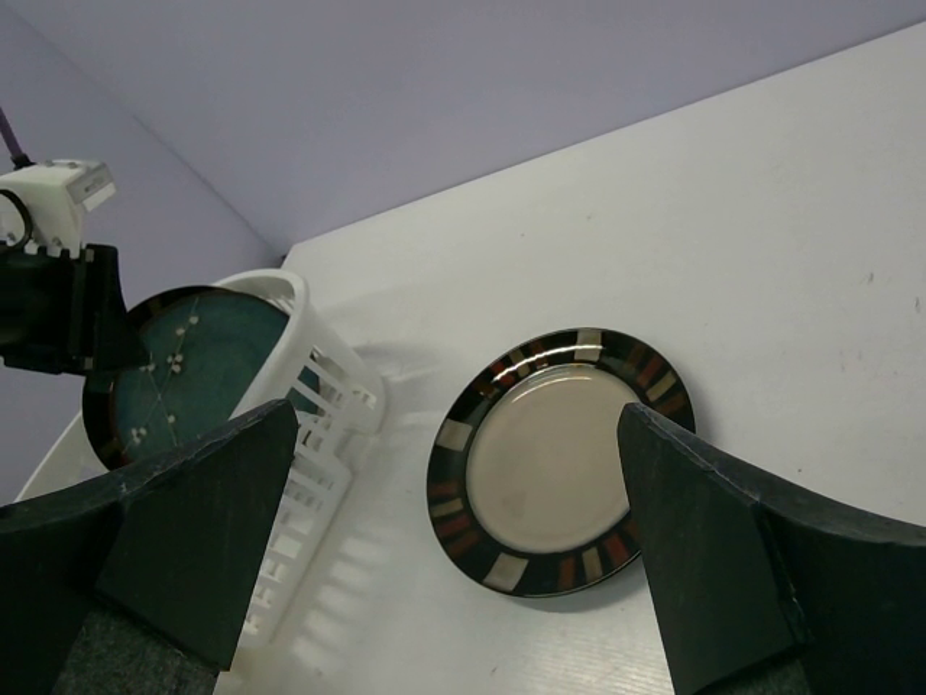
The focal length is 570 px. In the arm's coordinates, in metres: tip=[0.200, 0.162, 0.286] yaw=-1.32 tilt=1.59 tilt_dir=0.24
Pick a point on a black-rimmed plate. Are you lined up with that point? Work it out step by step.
Black-rimmed plate: pixel (557, 456)
Where the gripper would land if it went straight down: (728, 648)
Offset right in the image ≈ -0.088 m
Offset up in the image ≈ 0.147 m
Image right, in the arm's axes = (cos(yaw), sin(yaw)) = (cos(-1.32), sin(-1.32)) = (0.248, -0.969)
Image up, in the arm's axes = (-sin(yaw), cos(yaw)) = (0.969, 0.248)
Move = offset right × image right + offset up × image up = -0.088 × (0.248, -0.969) + 0.147 × (0.969, 0.248) = (0.121, 0.122) m
Target = tip + move = (0.200, 0.162) + (0.121, 0.122) = (0.321, 0.284) m
Length of the move = √(0.121² + 0.122²) = 0.172 m
Lined up (within 0.02 m)? 0.172 ≥ 0.02, so no
